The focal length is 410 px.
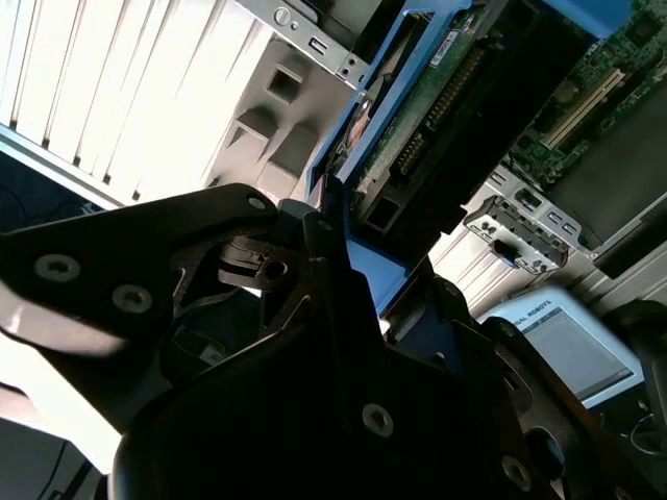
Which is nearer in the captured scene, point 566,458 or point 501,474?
point 501,474

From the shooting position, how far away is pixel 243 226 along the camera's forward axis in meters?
0.103

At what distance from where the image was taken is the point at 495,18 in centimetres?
10.3

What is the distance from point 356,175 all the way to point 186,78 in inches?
14.30

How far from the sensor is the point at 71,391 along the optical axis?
62 millimetres

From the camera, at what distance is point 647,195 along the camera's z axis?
295 millimetres

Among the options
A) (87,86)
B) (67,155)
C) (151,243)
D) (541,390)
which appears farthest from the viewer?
(67,155)

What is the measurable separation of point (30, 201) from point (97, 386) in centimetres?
173.1

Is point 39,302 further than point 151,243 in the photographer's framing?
No

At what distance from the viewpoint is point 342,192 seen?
0.148 meters

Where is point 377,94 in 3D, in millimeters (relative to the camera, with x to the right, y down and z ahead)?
(20, -67, 180)

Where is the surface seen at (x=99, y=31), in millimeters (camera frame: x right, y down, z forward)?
(-240, -223, 420)

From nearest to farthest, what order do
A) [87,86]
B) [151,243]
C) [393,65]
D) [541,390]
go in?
1. [151,243]
2. [541,390]
3. [393,65]
4. [87,86]

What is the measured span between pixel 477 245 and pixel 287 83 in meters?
0.291

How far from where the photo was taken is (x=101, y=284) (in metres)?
0.068

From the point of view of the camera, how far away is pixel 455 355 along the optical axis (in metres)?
0.096

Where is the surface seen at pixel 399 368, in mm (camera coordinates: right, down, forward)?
(14, 25, 86)

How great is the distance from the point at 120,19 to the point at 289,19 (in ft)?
0.886

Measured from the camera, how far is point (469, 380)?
3.47 inches

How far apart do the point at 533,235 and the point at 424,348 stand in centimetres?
28.1

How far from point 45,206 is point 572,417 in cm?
173.6

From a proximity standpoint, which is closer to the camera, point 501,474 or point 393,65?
point 501,474

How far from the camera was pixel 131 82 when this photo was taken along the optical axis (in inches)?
17.49
